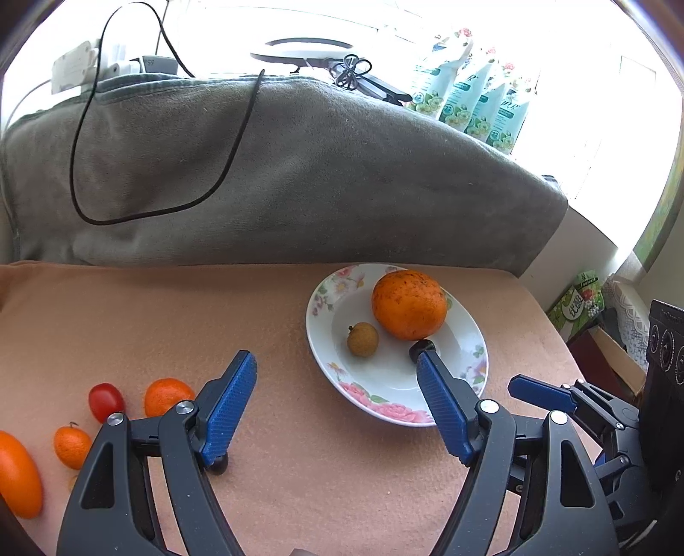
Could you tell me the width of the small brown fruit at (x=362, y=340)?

~0.026 metres

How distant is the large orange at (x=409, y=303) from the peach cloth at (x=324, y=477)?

~0.152 metres

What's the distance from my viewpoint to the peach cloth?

~0.146 metres

